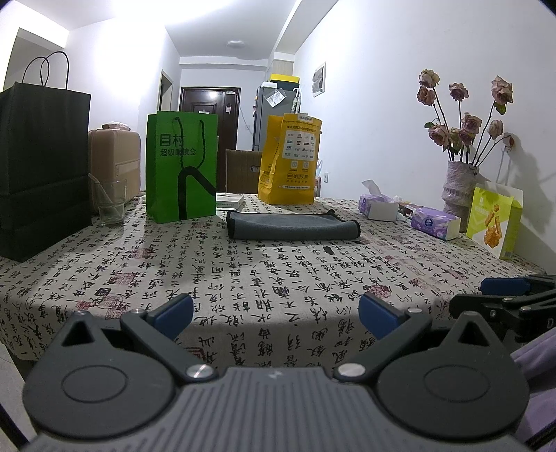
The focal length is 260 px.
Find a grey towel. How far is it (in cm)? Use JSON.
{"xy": [244, 226], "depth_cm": 51.3}
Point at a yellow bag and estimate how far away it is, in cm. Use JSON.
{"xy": [290, 153], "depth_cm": 80.9}
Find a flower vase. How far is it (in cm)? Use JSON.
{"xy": [460, 182], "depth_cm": 70.1}
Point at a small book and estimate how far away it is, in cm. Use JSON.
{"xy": [225, 200], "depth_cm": 77.2}
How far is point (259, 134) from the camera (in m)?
3.314
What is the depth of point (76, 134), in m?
0.416
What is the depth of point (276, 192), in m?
0.857
